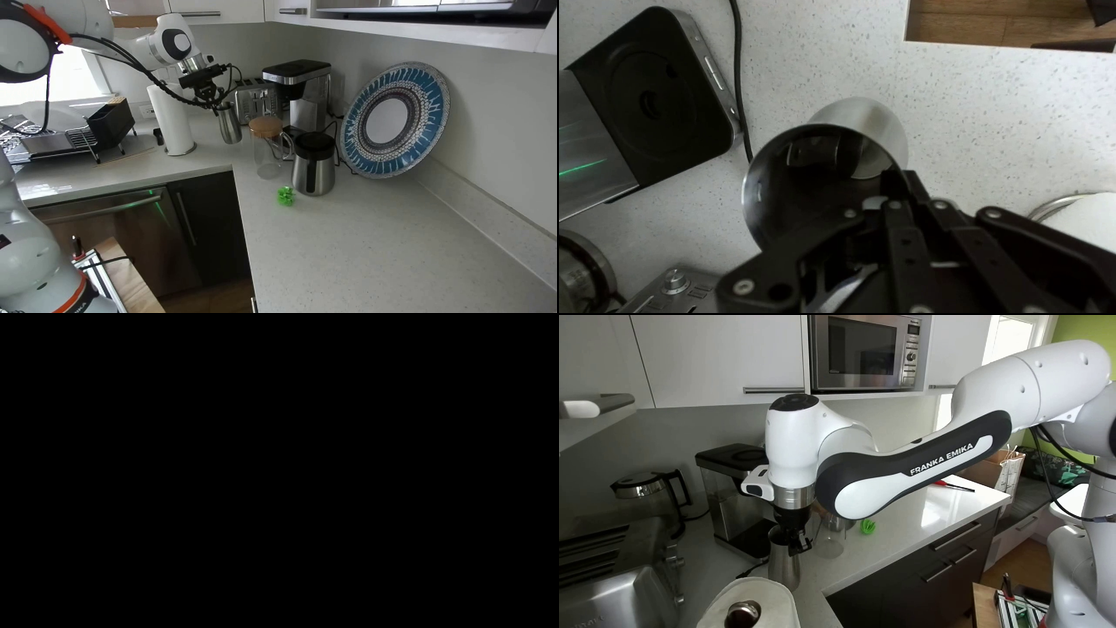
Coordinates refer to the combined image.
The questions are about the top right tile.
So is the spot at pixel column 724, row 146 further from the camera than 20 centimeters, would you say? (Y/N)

Y

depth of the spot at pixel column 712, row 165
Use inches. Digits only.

16.8

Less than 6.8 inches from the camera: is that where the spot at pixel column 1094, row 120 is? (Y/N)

N

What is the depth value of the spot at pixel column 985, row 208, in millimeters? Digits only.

125

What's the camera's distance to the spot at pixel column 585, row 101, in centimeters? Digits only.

39.1

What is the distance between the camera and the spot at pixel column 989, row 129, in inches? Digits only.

12.9

